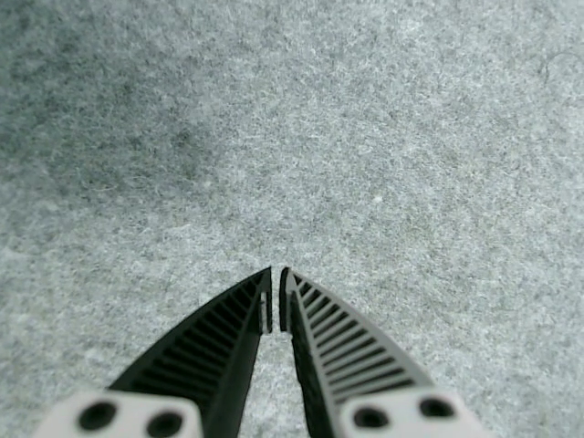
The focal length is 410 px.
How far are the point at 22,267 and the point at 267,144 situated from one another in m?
0.098

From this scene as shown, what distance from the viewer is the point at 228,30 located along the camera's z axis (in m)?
0.160

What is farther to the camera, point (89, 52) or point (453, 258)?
point (453, 258)

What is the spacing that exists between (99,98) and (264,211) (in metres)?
0.072

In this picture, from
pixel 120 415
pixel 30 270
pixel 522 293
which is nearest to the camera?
pixel 120 415

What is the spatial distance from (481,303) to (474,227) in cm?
3.5

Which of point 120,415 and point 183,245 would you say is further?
point 183,245

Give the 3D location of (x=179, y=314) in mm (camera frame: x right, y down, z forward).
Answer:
(-42, 36, 156)

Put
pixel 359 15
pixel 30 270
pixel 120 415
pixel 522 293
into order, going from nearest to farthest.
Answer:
pixel 120 415, pixel 30 270, pixel 359 15, pixel 522 293

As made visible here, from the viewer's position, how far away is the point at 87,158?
14.7cm

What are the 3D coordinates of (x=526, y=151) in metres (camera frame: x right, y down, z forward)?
(0.112, -0.032, 0.197)

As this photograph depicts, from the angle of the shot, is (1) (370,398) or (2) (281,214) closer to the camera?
(1) (370,398)

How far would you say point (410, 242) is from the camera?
181 mm

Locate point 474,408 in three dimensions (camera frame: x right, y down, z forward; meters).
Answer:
(0.084, 0.086, 0.190)

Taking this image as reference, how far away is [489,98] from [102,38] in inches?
6.51

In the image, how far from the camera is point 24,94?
14.1 centimetres

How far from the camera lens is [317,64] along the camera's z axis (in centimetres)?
17.0

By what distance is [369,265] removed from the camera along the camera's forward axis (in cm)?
17.6

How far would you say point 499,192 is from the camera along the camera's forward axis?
193 millimetres

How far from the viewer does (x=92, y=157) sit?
0.484 ft

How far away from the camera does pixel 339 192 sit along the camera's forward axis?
0.567 feet

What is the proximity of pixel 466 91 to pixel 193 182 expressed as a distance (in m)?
0.129

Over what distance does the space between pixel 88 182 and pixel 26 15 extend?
0.198ft
